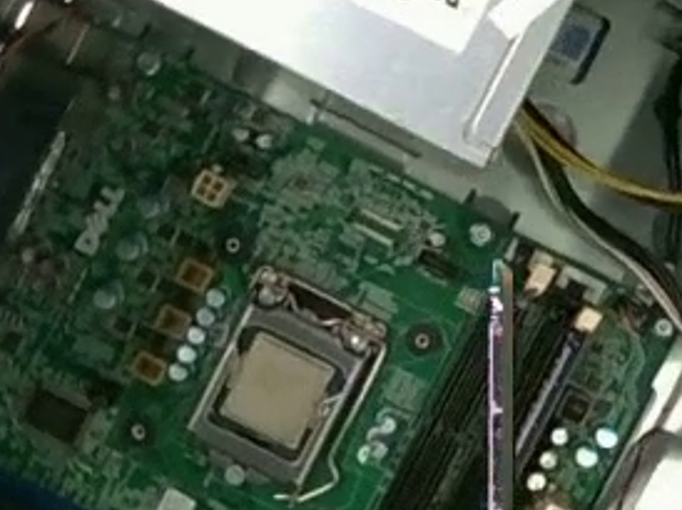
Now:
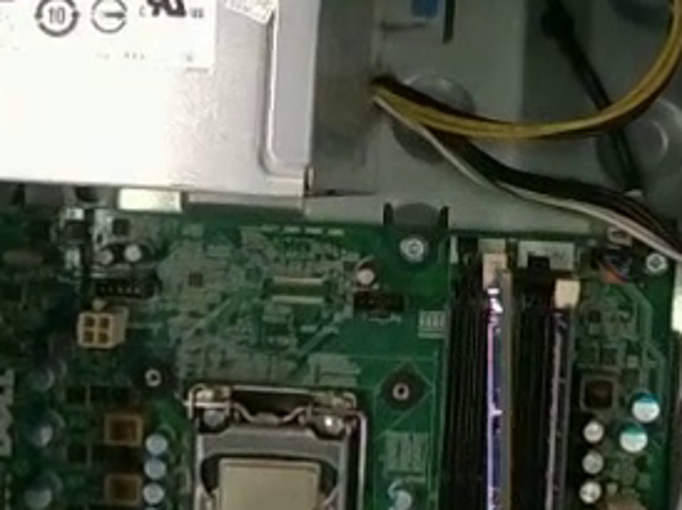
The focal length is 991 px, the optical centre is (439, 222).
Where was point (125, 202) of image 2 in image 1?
[269, 98]
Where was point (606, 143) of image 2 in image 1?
[664, 217]
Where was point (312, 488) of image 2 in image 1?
[320, 386]
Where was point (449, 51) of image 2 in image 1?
[574, 91]
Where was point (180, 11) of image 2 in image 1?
[454, 4]
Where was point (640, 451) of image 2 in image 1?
[587, 467]
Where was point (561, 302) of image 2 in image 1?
[581, 325]
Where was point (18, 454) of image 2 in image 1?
[100, 257]
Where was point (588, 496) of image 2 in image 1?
[532, 484]
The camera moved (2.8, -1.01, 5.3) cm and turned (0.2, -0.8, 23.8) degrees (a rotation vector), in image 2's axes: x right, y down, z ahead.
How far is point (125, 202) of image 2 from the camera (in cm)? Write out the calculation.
In image 1: (269, 98)
Lens distortion: small
Corrected for the turn = (269, 98) rotated by (-0.2, 0.8, -23.8) degrees = (248, 178)
Shift in x = 248 - 125 = 123 px
Pixels from centre = 248 - 439 = -191 px
Depth = (focal length · move right - pixels from centre · move ahead) / shift = (991 · 2.8 - (-191) · 5.3) / 123 = (2774.8 - (-1012.3)) / 123 = 3787.1 / 123 = 30.8 cm
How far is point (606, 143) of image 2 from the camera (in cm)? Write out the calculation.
In image 1: (664, 217)
Lens distortion: small
Corrected for the turn = (664, 217) rotated by (-0.2, 0.8, -23.8) degrees = (658, 127)
Shift in x = 658 - 606 = 52 px
Pixels from centre = 658 - 439 = 219 px
Depth = (focal length · move right - pixels from centre · move ahead) / shift = (991 · 2.8 - 219 · 5.3) / 52 = (2774.8 - 1160.7) / 52 = 1614.1 / 52 = 31.0 cm
